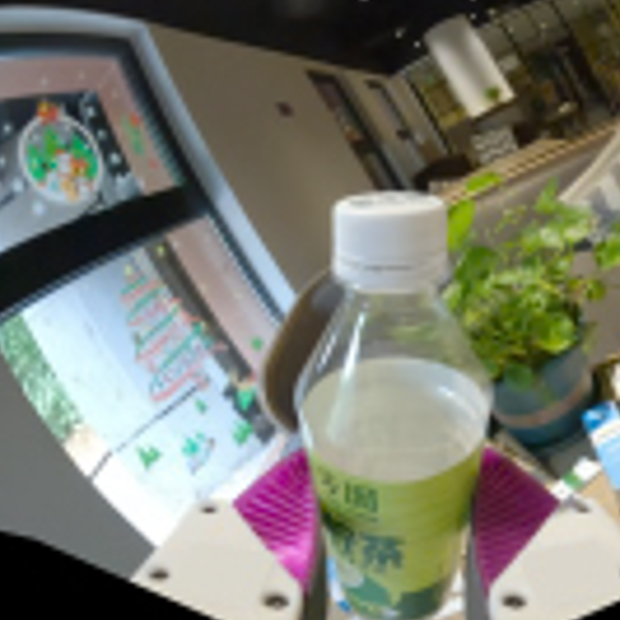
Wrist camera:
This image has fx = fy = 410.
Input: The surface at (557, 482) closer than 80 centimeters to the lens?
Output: yep
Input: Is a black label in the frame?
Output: nope
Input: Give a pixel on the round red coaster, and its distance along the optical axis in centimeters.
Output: round red coaster not visible
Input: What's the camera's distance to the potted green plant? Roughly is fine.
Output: approximately 31 centimeters
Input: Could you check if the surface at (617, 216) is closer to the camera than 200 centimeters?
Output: yep
